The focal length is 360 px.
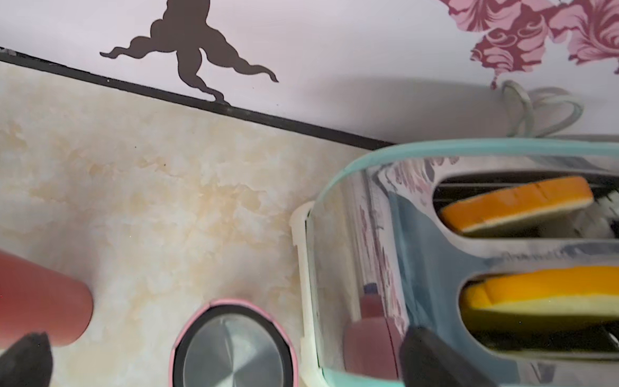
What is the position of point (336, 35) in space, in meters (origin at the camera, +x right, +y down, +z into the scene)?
(0.024, -0.145, 0.351)

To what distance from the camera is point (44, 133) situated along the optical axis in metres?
0.427

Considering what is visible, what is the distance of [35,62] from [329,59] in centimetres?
43.1

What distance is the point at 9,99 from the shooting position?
43.3 cm

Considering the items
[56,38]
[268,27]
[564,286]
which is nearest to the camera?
[564,286]

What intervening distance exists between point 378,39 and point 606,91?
0.199 meters

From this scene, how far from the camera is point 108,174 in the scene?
1.415 ft

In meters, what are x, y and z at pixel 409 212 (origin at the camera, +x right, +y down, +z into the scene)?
(0.067, 0.011, 0.286)

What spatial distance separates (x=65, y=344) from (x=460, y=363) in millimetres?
392

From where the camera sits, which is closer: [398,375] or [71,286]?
[398,375]

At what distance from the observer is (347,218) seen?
1.033 feet

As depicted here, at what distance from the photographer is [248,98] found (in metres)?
0.441

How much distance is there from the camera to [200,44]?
377 mm

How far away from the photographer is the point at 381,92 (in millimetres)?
407

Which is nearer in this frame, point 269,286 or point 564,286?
point 564,286

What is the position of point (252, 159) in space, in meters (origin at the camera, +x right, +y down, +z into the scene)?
(-0.081, -0.045, 0.487)

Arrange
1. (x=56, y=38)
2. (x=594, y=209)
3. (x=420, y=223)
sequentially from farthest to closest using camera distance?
(x=56, y=38), (x=594, y=209), (x=420, y=223)

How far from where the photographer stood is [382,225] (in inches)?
11.46

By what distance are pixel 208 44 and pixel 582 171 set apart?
0.334 m

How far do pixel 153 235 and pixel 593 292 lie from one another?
1.258 ft

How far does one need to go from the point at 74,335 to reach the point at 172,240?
14.0 centimetres

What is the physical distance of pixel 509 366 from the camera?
0.245 metres

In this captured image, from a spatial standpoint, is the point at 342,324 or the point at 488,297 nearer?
the point at 488,297
